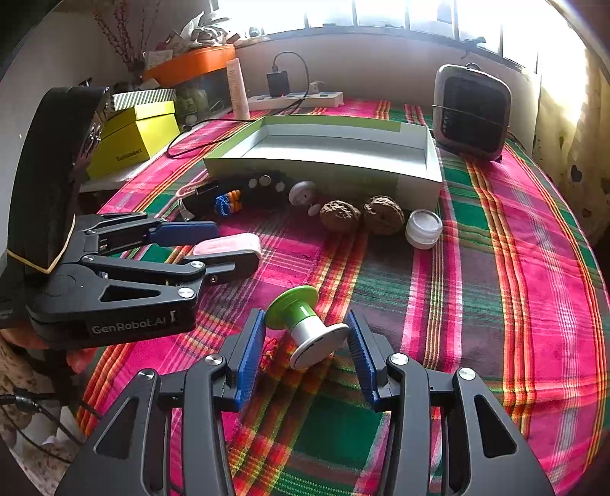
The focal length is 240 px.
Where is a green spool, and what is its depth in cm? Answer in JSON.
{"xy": [295, 303], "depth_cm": 11.3}
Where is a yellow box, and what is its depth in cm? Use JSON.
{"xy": [132, 136], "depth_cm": 35.0}
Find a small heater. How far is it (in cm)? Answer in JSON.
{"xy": [471, 114], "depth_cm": 21.3}
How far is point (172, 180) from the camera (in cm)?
29.1
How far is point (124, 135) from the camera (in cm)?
34.3
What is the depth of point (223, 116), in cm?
51.4
